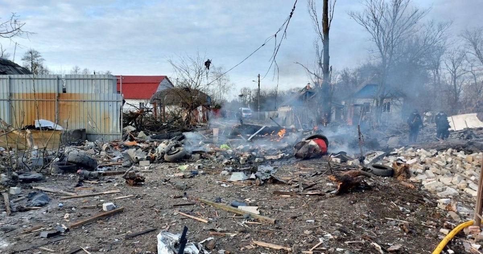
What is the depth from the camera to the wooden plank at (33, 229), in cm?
391.8
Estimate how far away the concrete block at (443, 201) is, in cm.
516.0
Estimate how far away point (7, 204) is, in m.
4.72
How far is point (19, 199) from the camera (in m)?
5.05
